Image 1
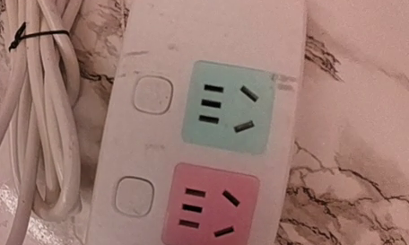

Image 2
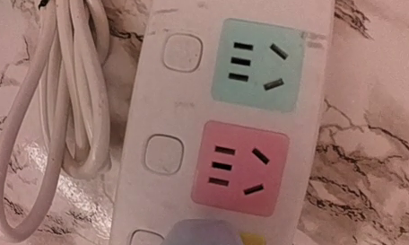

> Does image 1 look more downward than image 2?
No
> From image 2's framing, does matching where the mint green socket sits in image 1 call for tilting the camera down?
No
